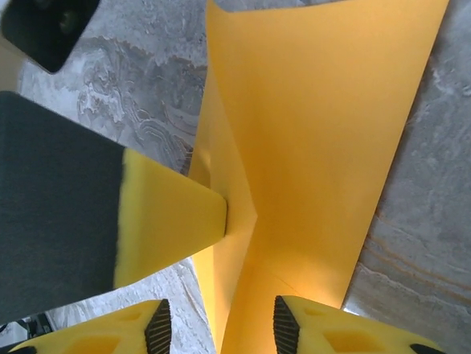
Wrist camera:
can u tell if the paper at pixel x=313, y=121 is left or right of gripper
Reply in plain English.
right
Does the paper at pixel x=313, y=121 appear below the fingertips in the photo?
No.
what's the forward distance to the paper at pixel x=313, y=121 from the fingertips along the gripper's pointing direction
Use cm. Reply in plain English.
That'd be 3.8 centimetres.
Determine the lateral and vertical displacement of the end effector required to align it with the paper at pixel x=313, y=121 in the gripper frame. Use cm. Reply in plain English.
Move the gripper 3.1 centimetres right and 4.9 centimetres up.
